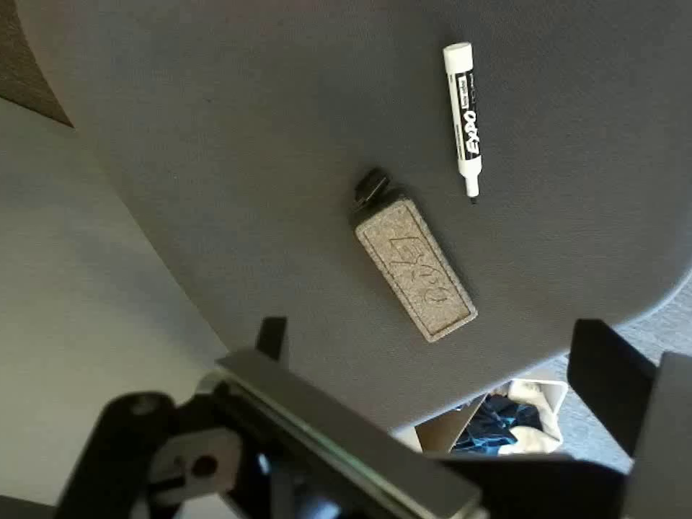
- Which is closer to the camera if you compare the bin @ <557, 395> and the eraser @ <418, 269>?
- the eraser
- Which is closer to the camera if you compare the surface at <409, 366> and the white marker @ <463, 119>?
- the white marker @ <463, 119>
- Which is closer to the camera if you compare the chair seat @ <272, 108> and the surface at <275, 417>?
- the surface at <275, 417>
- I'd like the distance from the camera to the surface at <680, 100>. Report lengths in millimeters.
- approx. 398 mm
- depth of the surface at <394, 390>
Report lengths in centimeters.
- approx. 50.8 cm
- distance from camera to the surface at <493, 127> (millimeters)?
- approx. 395 mm
